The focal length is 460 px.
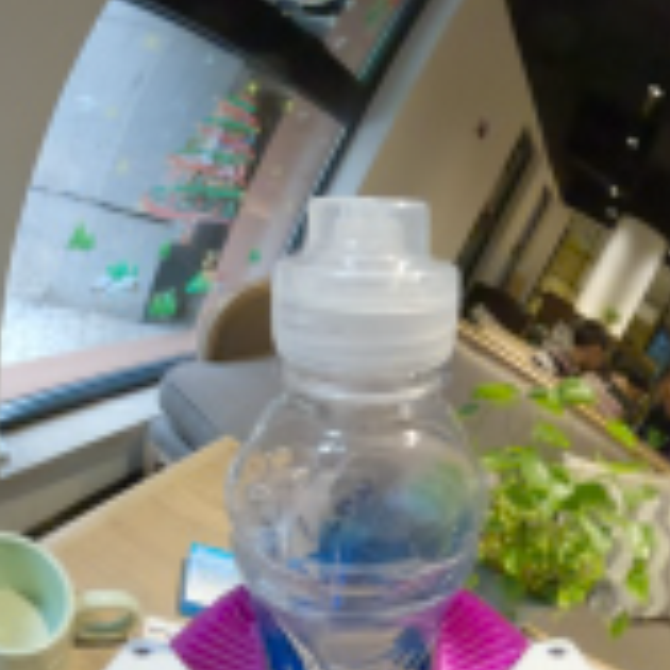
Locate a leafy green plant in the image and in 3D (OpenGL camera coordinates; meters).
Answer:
(566, 513), at (0.209, -0.156, -0.360)

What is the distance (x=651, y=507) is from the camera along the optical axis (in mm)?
1071

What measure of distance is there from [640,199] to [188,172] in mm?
4939

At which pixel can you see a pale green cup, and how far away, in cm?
[7,603], 24.4 cm

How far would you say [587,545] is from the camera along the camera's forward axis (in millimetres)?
349

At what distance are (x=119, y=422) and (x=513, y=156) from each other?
11.752 ft

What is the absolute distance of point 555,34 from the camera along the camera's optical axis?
2.35 metres

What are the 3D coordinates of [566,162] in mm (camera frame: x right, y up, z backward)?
(2506, 2002, -4440)

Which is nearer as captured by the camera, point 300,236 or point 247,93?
point 247,93

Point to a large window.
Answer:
[172, 178]

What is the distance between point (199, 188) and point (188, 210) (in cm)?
6.5

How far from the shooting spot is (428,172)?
2214 mm

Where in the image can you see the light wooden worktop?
(119, 534)

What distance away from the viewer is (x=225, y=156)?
3.979 feet

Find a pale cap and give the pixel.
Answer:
(364, 263)

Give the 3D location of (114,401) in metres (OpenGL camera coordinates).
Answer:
(-0.631, -0.172, -1.211)

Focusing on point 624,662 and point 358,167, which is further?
point 358,167

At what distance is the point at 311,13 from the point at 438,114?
3.288 ft

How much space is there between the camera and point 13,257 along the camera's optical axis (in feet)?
2.52

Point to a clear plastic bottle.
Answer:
[353,523]

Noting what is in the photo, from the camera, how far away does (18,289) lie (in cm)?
82.2

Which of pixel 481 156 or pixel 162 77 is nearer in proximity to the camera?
pixel 162 77

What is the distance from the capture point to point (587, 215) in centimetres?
533.6
